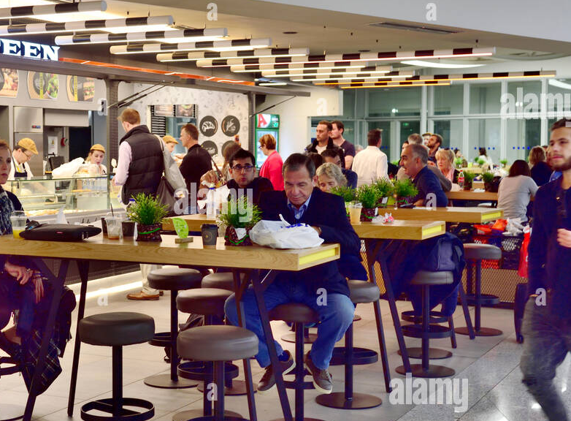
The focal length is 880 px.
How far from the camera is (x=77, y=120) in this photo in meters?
12.9

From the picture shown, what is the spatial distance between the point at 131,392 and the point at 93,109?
8131 millimetres

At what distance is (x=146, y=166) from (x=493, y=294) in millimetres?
3699

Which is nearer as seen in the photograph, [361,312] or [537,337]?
[537,337]

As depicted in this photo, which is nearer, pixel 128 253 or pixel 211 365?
pixel 128 253

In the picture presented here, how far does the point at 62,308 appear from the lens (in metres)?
4.79

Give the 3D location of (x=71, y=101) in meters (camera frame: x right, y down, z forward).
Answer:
(-3.08, -1.57, 12.47)

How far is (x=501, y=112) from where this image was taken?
2423cm

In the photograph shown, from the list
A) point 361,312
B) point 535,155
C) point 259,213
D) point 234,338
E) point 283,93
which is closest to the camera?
point 234,338

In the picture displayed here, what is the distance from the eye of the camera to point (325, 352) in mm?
4986

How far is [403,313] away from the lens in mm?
7621

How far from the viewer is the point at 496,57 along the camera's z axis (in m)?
19.9

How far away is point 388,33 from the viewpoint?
49.3 feet

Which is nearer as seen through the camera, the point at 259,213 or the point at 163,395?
the point at 259,213

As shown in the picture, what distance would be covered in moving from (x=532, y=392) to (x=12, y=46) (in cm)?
868

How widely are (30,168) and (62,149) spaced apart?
4.90 feet

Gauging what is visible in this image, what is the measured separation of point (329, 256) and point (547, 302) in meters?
1.06

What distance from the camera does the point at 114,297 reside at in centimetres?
902

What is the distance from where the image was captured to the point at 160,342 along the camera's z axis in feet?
17.5

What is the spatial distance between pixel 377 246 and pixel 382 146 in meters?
20.7

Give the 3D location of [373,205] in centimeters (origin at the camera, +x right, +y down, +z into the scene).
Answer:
(60, -3, 607)

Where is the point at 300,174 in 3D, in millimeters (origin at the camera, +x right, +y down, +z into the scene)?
(84, -207, 5076)

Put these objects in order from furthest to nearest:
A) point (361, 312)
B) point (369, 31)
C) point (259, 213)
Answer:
1. point (369, 31)
2. point (361, 312)
3. point (259, 213)
